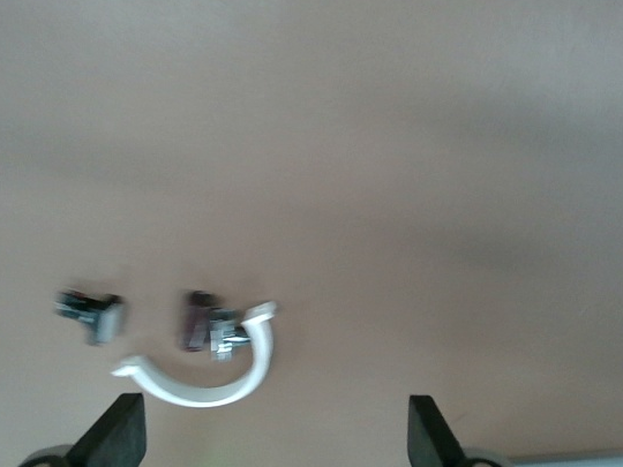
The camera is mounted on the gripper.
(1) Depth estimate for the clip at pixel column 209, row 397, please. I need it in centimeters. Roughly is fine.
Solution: 51 centimeters
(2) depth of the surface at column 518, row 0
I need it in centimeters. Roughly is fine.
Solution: 36 centimeters
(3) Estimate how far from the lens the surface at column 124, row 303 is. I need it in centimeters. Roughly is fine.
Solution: 48 centimeters
